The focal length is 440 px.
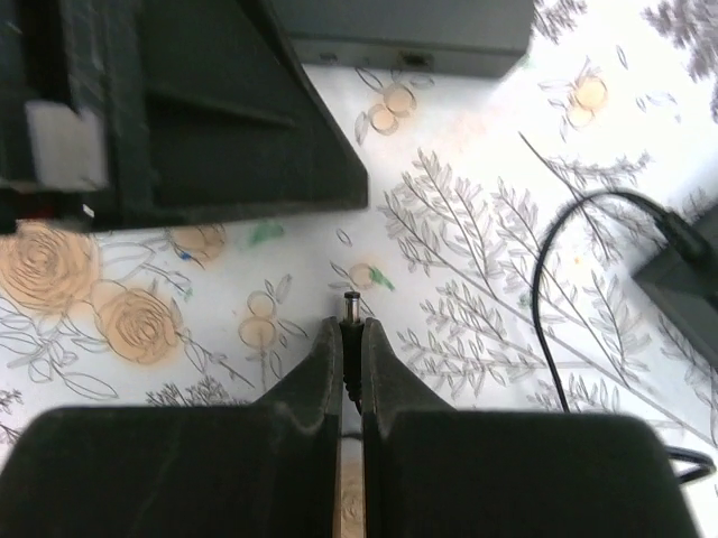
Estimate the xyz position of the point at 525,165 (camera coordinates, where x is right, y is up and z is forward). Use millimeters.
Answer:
(54, 35, 143)

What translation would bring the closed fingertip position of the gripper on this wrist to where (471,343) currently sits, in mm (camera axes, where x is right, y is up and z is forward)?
(40, -5, 3)

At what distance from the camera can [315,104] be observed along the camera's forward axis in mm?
115

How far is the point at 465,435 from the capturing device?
3.3 cm

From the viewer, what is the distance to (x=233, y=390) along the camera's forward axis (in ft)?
0.517

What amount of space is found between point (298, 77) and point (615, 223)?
0.110 metres

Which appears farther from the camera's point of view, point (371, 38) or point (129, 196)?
point (371, 38)

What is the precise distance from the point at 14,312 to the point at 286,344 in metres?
0.099

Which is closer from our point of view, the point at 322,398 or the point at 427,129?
the point at 322,398

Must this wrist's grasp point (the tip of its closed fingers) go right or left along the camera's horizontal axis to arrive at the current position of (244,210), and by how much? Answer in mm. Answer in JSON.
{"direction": "left", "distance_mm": 23}

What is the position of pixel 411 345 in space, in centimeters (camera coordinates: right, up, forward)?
(1.8, -2.5, 15.3)

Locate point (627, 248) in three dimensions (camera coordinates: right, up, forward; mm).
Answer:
(89, 9, 145)

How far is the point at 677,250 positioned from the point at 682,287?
0.015 m

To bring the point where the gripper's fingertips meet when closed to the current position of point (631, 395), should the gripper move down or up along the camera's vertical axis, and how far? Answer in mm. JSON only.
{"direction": "down", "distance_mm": 23}

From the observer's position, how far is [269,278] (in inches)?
5.95

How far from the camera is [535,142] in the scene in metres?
0.142

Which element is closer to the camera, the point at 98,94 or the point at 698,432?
the point at 98,94

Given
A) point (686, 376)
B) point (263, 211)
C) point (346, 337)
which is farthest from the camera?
point (686, 376)

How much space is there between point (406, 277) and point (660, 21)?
4.39 inches

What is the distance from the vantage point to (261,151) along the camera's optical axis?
10.3cm

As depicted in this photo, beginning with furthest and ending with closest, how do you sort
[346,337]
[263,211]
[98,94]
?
[346,337] → [263,211] → [98,94]

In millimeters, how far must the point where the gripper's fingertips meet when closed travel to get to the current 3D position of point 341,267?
22

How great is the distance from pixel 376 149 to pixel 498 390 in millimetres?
93

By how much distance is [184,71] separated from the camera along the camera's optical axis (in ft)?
0.281

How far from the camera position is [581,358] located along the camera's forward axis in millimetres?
151

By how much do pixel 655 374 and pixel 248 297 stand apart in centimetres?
14.4

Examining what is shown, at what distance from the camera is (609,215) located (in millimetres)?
144
